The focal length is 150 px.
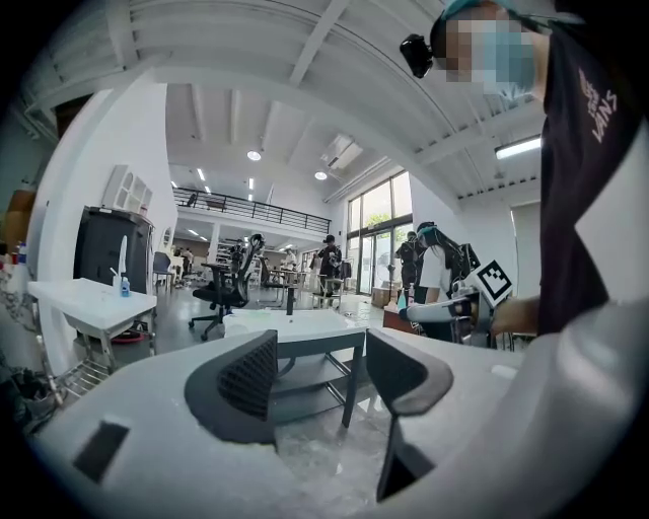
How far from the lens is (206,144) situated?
4.839 m

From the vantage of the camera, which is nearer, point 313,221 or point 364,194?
point 364,194

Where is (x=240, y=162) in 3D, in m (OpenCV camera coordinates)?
(-3.842, -4.247, 5.919)

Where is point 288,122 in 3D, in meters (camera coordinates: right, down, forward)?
(-1.358, -5.041, 4.654)

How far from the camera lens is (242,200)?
20.374 feet

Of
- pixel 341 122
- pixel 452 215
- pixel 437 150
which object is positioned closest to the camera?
pixel 341 122

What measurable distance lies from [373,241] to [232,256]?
5.105 metres

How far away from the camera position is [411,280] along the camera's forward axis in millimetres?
2687

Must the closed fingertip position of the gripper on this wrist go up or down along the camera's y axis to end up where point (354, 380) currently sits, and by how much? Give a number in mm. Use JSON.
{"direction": "down", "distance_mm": 707}

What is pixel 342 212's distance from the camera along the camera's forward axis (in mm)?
7341

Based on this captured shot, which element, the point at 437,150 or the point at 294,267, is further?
the point at 294,267

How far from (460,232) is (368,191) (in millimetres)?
4331

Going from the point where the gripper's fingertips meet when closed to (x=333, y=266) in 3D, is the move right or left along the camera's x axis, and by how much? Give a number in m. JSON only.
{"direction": "right", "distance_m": 0.165}

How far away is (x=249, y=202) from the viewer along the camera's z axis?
636.4 cm

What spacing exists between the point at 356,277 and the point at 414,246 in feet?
12.007

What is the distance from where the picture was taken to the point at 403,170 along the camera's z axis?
182.97 inches

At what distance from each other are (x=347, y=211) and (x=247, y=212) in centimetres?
463.6

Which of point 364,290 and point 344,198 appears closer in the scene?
point 364,290

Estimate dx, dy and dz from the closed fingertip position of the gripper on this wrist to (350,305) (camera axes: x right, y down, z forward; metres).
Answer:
(0.657, 1.253, 3.661)

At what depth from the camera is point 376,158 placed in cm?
502.9

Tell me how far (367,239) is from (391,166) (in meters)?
2.887

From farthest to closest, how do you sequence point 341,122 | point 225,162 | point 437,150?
1. point 225,162
2. point 437,150
3. point 341,122

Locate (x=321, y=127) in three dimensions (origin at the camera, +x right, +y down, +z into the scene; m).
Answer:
(-0.087, -4.738, 4.711)

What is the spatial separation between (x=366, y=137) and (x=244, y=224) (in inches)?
231.67

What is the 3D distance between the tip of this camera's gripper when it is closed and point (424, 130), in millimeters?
2452

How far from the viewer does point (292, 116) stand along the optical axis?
173.06 inches

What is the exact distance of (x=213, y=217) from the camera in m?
5.341
